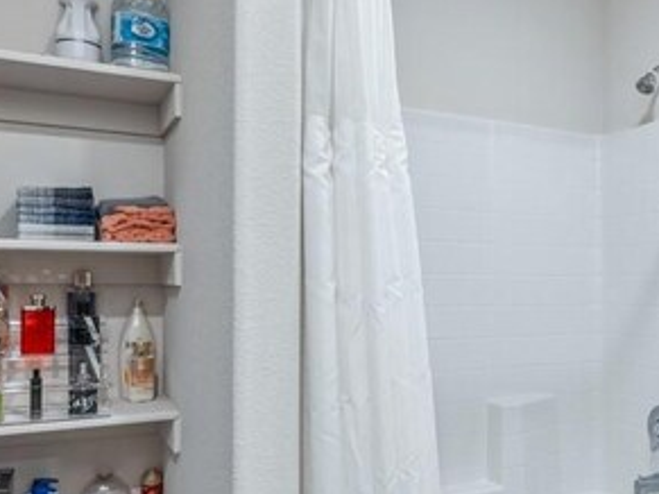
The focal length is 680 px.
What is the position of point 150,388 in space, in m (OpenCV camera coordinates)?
(-0.45, 0.38, 1.91)

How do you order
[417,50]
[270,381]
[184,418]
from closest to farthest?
[270,381] → [184,418] → [417,50]

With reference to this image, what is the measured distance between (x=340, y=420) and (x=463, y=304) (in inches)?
46.4

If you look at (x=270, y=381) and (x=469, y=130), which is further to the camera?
(x=469, y=130)

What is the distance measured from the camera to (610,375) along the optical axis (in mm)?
2553

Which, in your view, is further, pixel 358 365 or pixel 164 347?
pixel 164 347

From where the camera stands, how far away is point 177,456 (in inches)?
69.3

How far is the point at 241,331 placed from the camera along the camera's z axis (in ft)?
3.89

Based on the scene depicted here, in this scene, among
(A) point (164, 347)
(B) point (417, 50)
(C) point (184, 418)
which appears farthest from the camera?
(B) point (417, 50)

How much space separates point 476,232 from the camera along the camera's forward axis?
95.1 inches

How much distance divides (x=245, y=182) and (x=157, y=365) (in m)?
0.97

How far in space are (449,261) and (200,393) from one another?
1148 millimetres

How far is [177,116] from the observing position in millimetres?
1804

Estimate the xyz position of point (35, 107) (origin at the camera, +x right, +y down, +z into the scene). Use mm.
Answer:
(-749, -363, 1976)

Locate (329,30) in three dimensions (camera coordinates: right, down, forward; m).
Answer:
(0.01, -0.43, 1.38)

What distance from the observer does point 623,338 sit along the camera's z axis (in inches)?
97.6

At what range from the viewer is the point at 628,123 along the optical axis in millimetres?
2568

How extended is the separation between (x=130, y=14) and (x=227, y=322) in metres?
0.98

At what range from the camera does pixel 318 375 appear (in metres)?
1.28

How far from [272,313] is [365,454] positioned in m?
0.33

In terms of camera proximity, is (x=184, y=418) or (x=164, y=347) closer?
(x=184, y=418)

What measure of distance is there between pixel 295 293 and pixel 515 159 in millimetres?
1523

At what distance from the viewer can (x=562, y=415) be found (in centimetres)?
249
